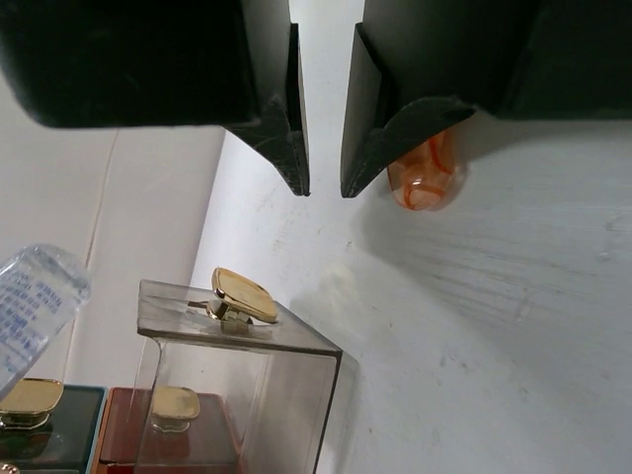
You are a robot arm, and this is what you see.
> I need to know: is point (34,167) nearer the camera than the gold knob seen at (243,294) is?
Nope
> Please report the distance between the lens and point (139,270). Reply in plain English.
Somewhere near 552 millimetres.
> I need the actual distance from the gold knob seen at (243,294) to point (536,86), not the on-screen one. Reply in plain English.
approx 134 millimetres
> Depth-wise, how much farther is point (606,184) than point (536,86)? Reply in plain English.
Point (606,184) is farther by 40 millimetres.
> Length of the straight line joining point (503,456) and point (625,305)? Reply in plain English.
Approximately 39 millimetres.
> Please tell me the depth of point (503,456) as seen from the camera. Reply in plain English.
Around 79 millimetres.
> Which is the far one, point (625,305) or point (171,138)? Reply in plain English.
Point (171,138) sits farther back.
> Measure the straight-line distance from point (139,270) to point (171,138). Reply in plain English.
Roughly 193 millimetres.
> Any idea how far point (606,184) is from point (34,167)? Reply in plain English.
About 596 millimetres apart.
